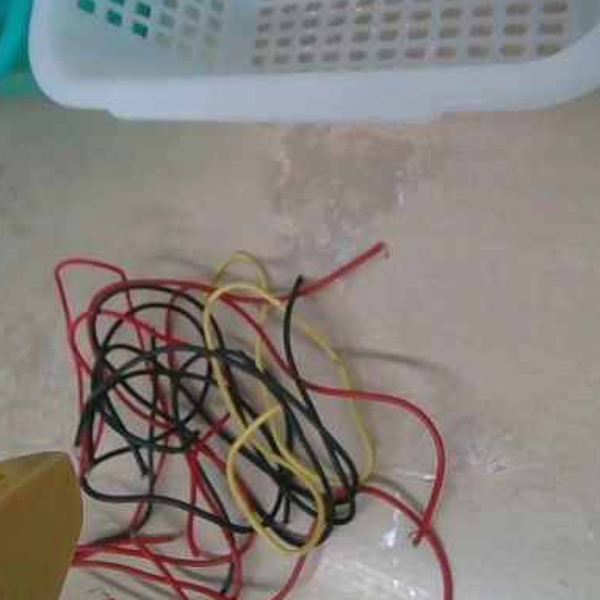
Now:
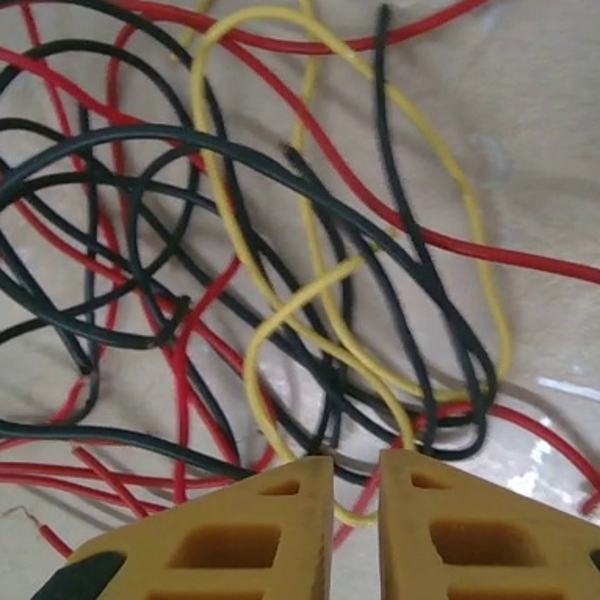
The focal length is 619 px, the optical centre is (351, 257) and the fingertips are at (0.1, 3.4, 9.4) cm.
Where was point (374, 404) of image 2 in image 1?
[307, 495]
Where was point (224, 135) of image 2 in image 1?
[222, 344]
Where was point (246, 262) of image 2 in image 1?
[231, 411]
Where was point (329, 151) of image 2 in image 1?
[273, 351]
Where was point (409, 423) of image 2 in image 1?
[323, 504]
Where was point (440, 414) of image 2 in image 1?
[339, 495]
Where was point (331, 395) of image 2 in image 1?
[282, 490]
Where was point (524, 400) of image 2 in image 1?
[385, 483]
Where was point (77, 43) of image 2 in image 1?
[151, 304]
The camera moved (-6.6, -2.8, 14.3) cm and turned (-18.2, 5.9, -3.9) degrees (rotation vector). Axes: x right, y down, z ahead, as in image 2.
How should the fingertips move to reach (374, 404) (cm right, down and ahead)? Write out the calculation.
Match in image 1: (307, 495)
Lens distortion: small
Without the rotation = (307, 495) rotated by (18.2, -5.9, 3.9) degrees = (238, 284)
Shift in x = 238 - 374 = -136 px
Pixels from centre = 238 - 351 = -113 px
Depth = (focal length · move right - pixels from centre · move ahead) / shift = (619 · (-6.6) - (-113) · 14.3) / (-136) = (-4085.4 - (-1615.9)) / (-136) = -2469.5 / (-136) = 18.2 cm
Right of the camera = (x - centre x) · depth / focal length = (374 - 351) · 18.2 / 619 = 0.7 cm
Down from the camera = (y - centre y) · depth / focal length = (404 - 257) · 18.2 / 619 = 4.3 cm
Offset = (right, down, depth) - fingertips = (0.7, 4.3, 18.2) - (0.1, 3.4, 9.4) = (0.6, 0.9, 8.8) cm
Would the fingertips close on that exact spot? no
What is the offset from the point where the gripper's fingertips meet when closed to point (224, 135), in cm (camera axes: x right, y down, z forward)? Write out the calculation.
Match in image 1: (222, 344)
Lens distortion: small
Without the rotation = (222, 344) rotated by (18.2, -5.9, 3.9) degrees = (153, 134)
Shift in x = 153 - 224 = -71 px
Pixels from centre = 153 - 351 = -198 px
Depth = (focal length · move right - pixels from centre · move ahead) / shift = (619 · (-6.6) - (-198) · 14.3) / (-71) = (-4085.4 - (-2831.4)) / (-71) = -1254 / (-71) = 17.7 cm
Right of the camera = (x - centre x) · depth / focal length = (224 - 351) · 17.7 / 619 = -3.6 cm
Down from the camera = (y - centre y) · depth / focal length = (135 - 257) · 17.7 / 619 = -3.5 cm
Offset = (right, down, depth) - fingertips = (-3.6, -3.5, 17.7) - (0.1, 3.4, 9.4) = (-3.7, -6.9, 8.3) cm
Would the fingertips close on that exact spot? no
